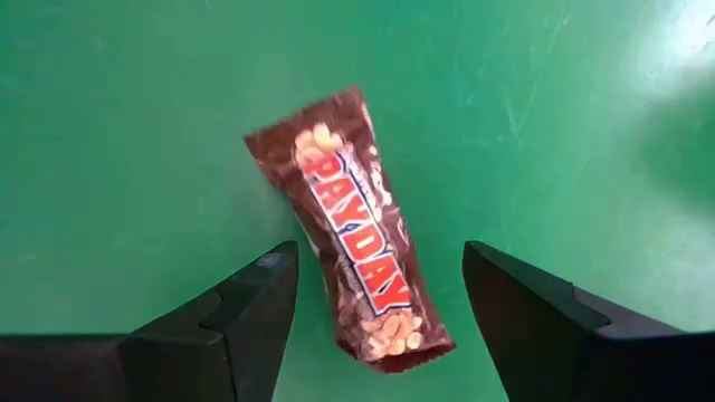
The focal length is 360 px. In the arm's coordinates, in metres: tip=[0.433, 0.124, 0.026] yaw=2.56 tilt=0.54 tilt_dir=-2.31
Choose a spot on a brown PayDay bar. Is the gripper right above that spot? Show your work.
Brown PayDay bar: at (355, 248)
Where the gripper would land: (388, 261)
Gap right in the picture ≈ -0.010 m
Gap up in the picture ≈ 0.004 m
Picture right, in the arm's axes = (cos(yaw), sin(yaw)) = (cos(2.56), sin(2.56)) = (-0.836, 0.549)
Picture up, in the arm's axes = (-sin(yaw), cos(yaw)) = (-0.549, -0.836)
Move = gap right × picture right + gap up × picture up = -0.010 × (-0.836, 0.549) + 0.004 × (-0.549, -0.836) = (0.006, -0.009) m
Target = tip + move = (0.433, 0.124) + (0.006, -0.009) = (0.439, 0.115) m
Distance to move = √(0.006² + (-0.009)²) = 0.011 m
Lined up (within 0.02 m)? 0.011 < 0.02, so yes
